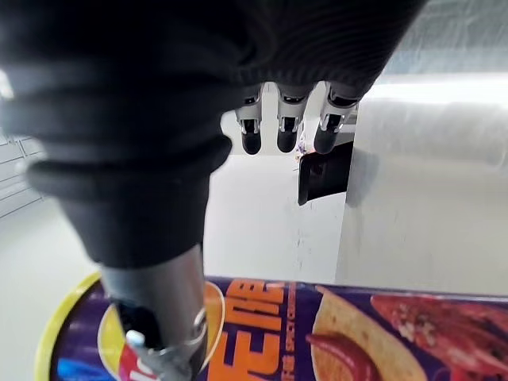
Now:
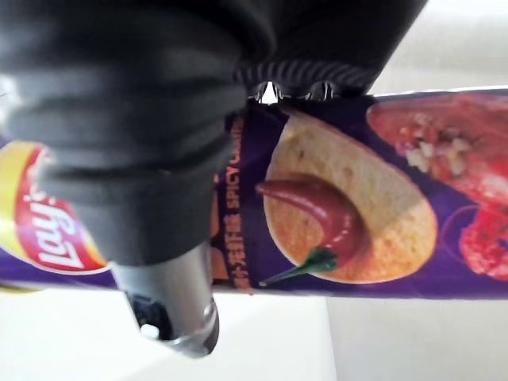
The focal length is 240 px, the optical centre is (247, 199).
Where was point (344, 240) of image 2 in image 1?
out of view
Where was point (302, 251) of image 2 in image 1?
out of view
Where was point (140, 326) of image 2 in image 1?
on the gripper
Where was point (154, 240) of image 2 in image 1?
on the gripper
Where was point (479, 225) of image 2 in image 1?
out of view
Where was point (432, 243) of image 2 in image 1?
out of view
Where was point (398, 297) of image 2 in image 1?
out of view
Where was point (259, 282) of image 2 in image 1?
out of view
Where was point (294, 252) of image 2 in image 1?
out of view
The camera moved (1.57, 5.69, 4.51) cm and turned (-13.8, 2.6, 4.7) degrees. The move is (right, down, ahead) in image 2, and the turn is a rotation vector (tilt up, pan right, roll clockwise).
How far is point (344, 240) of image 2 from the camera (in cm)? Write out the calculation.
In image 1: out of view, so can't triangulate
Depth ≈ 7.5 cm
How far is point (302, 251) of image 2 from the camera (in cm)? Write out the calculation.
In image 1: out of view, so can't triangulate
Depth ≈ 7.7 cm
